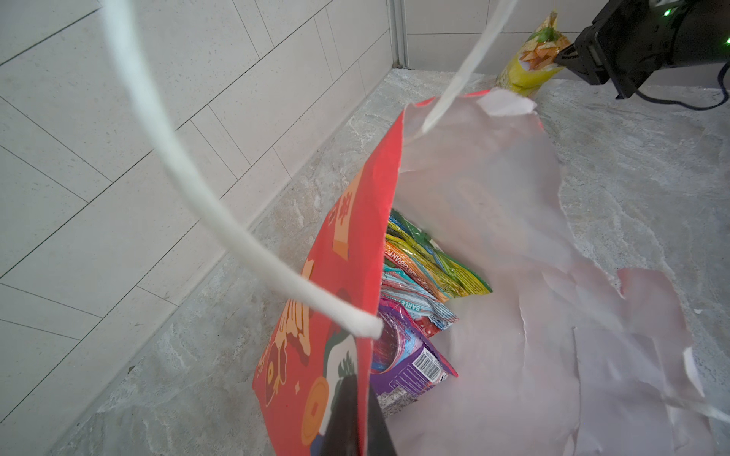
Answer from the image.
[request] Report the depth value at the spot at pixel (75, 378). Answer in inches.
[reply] 15.4 inches
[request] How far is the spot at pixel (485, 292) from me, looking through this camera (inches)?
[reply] 13.2 inches
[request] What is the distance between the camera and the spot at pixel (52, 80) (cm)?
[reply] 28.8 centimeters
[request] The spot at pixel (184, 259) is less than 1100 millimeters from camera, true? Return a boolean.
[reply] True
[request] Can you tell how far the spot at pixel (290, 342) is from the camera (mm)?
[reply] 167 millimeters
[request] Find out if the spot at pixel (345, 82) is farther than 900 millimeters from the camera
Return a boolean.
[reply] False
